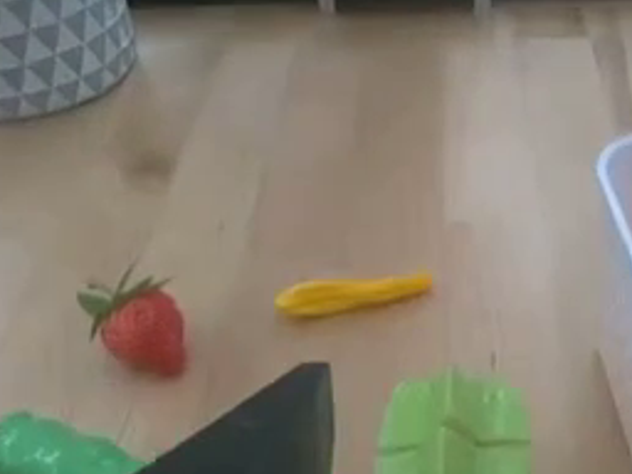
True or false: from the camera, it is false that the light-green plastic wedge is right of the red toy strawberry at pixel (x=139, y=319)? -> False.
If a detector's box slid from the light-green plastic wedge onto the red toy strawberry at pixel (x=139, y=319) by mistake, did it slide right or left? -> Left.
